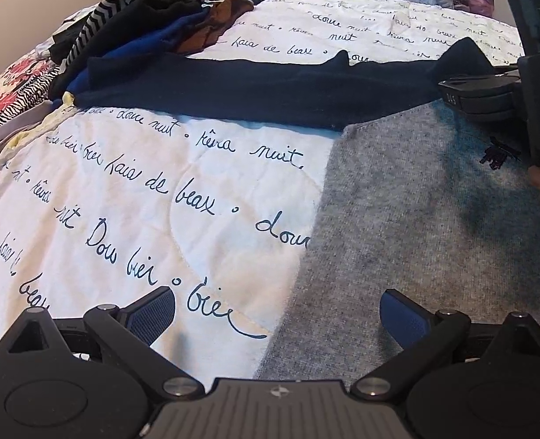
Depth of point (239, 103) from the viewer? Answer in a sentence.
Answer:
Relative to the camera, point (239, 103) sits at a depth of 0.319 metres.
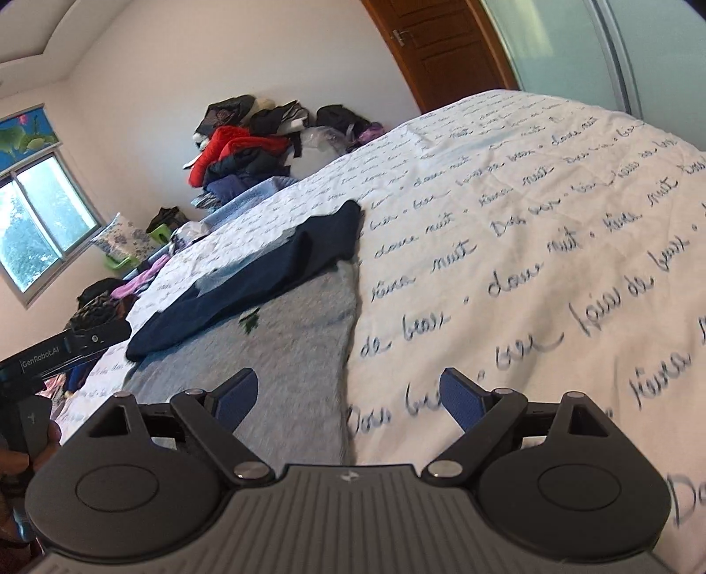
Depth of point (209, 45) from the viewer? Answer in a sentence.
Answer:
Relative to the camera, point (209, 45) sits at a depth of 1.900 metres.
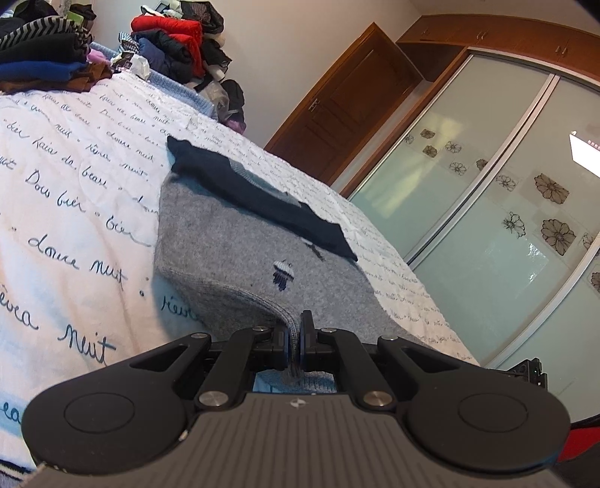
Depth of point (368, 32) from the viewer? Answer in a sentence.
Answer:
Relative to the camera, point (368, 32) sits at a depth of 2.148 metres.
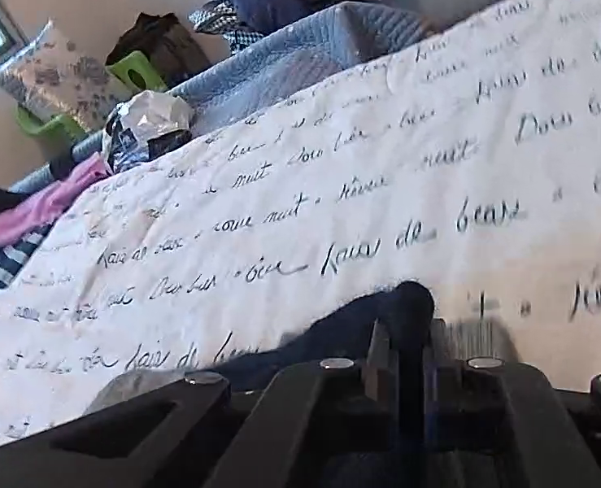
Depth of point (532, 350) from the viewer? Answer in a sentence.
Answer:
Relative to the camera, point (532, 350) sits at a depth of 0.207 metres.
